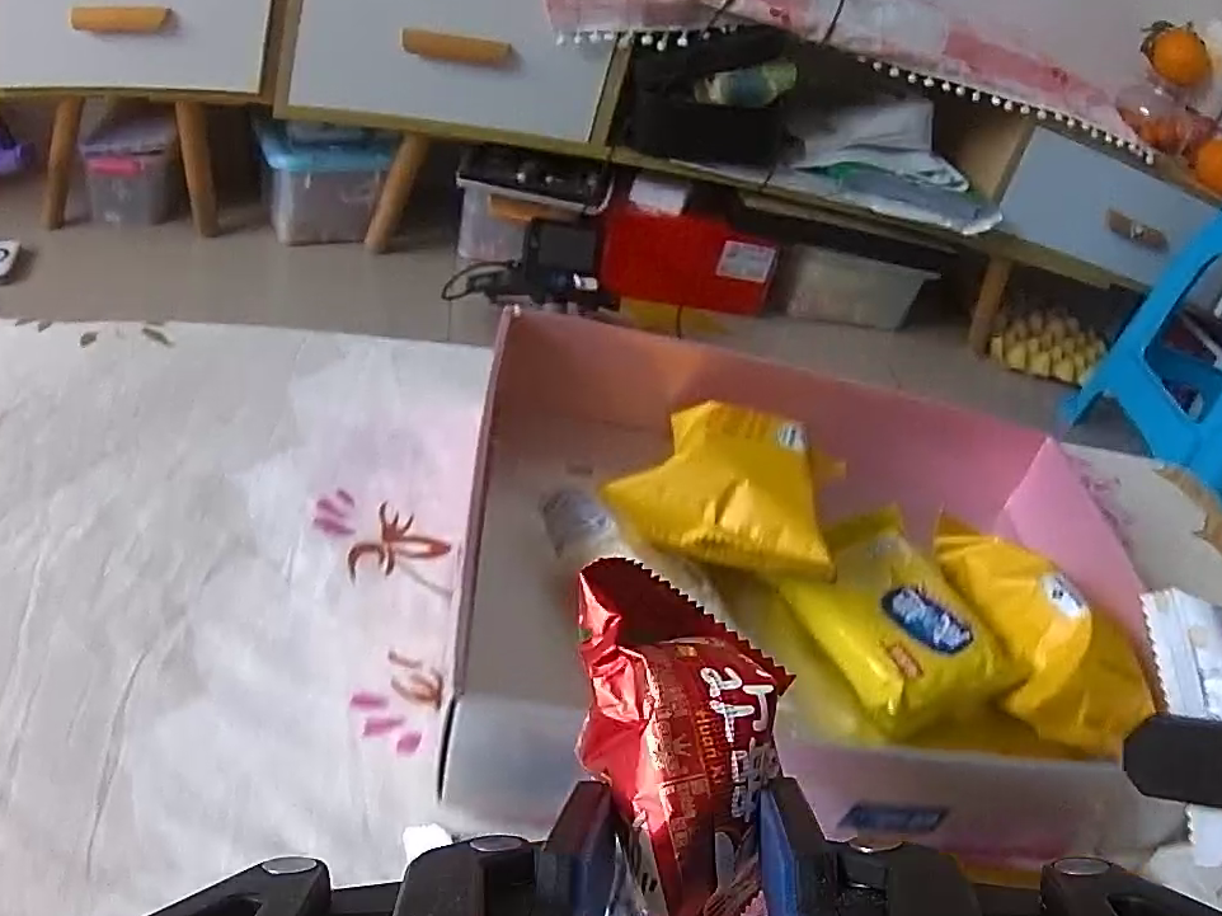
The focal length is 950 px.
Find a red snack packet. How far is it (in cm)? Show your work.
Position in the image: (677, 734)
Edge pixels: (593, 774), (779, 775)
Span in pixels = √((779 − 593)² + (775 − 774)²) = 186 px
Real span ≈ 3.0 cm
Depth = focal length × real span ÷ span in pixels = 950 × 3.0 ÷ 186 = 15.3 cm
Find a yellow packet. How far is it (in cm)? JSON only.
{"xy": [1086, 694], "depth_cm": 28.7}
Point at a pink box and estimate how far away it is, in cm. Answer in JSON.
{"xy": [584, 395], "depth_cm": 37.3}
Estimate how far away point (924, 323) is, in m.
1.387
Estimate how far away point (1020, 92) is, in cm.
105.8
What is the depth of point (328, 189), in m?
1.027
